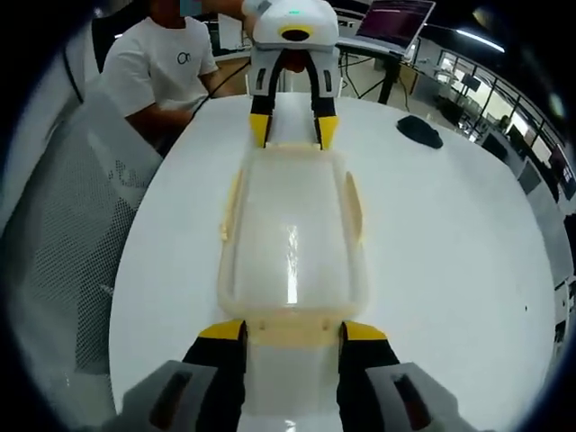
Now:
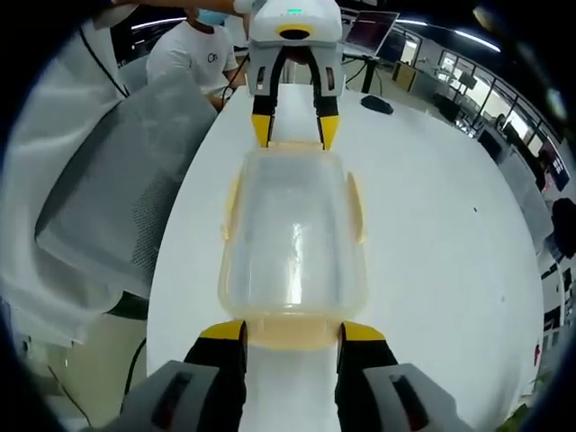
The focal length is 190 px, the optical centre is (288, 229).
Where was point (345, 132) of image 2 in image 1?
[392, 212]
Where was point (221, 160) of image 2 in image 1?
[150, 312]
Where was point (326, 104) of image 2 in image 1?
moved
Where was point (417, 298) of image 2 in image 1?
out of view
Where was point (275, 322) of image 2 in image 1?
moved
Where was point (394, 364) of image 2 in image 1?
on the gripper
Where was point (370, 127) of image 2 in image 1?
[425, 186]
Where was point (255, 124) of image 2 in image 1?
moved
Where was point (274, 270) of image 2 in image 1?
moved
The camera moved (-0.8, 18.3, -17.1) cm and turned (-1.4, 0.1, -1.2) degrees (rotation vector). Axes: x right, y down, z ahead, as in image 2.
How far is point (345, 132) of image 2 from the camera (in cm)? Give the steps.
Same point in image 1: (392, 212)
Lens distortion: too large to triangulate
Depth by eye ≈ 34.9 cm
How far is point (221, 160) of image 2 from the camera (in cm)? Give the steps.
Same point in image 1: (150, 312)
Lens distortion: too large to triangulate
Depth by eye ≈ 29.3 cm
